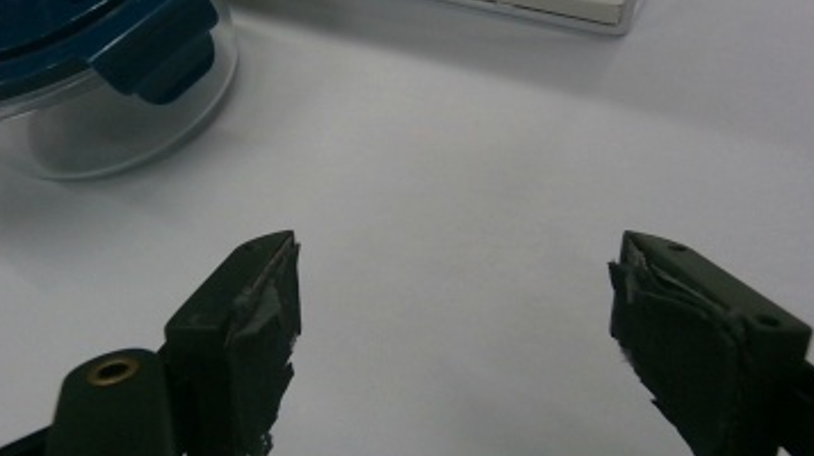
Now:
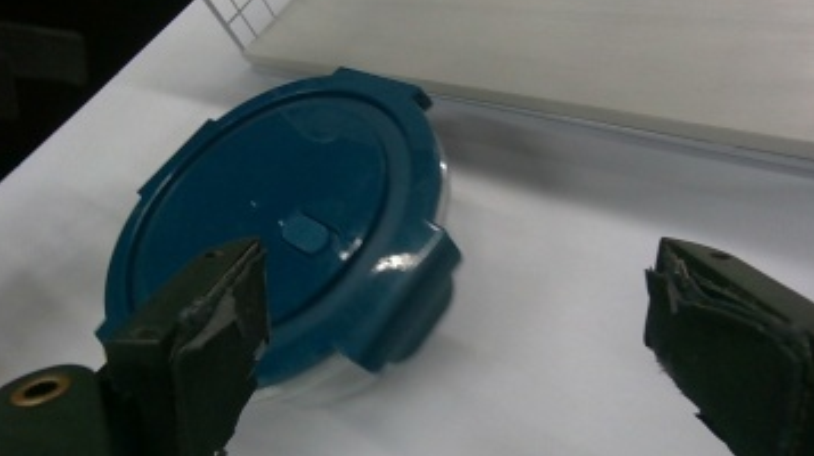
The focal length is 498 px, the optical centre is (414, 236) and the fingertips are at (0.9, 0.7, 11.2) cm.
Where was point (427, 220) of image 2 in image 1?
out of view
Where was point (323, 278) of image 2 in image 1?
[81, 15]
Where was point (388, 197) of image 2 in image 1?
out of view
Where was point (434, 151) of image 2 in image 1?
out of view
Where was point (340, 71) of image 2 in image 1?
out of view
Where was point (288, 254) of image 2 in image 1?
[53, 0]
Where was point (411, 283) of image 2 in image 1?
[166, 13]
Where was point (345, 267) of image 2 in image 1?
[104, 9]
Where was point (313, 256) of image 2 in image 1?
[75, 1]
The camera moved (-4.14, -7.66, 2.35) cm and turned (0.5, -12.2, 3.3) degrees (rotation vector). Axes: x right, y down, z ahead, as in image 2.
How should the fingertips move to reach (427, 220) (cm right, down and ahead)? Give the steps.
Same point in image 1: out of view, so can't triangulate
Estimated depth ≈ 16.2 cm
Right of the camera = (x − centre x) × depth / focal length = (427 − 414) × 16.2 / 498 = 0.4 cm
Down from the camera = (y − centre y) × depth / focal length = (220 − 236) × 16.2 / 498 = -0.5 cm
From the fingertips = (right, down, depth) − fingertips = (0.4, -0.5, 16.2) − (0.9, 0.7, 11.2) = (-0.5, -1.2, 5.0) cm
Between the fingers? no
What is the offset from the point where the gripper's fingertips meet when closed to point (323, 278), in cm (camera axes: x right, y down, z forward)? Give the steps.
Same point in image 1: (81, 15)
Lens distortion: small
Corrected for the turn = (81, 15) rotated by (-0.5, 12.2, -3.3) degrees = (208, 58)
Disparity in y = 58 − 278 = -220 px
Pixels from centre = 58 − 236 = -178 px
Depth = (focal length × move down − pixels from centre × move ahead) / disparity = (498 × (-7.66) − (-178) × 2.35) / (-220) = (-3814.68 − (-418.3)) / (-220) = -3396.38 / (-220) = 15.4 cm
Right of the camera = (x − centre x) × depth / focal length = (323 − 414) × 15.4 / 498 = -2.8 cm
Down from the camera = (y − centre y) × depth / focal length = (278 − 236) × 15.4 / 498 = 1.3 cm
From the fingertips = (right, down, depth) − fingertips = (-2.8, 1.3, 15.4) − (0.9, 0.7, 11.2) = (-3.7, 0.6, 4.2) cm
Between the fingers? no
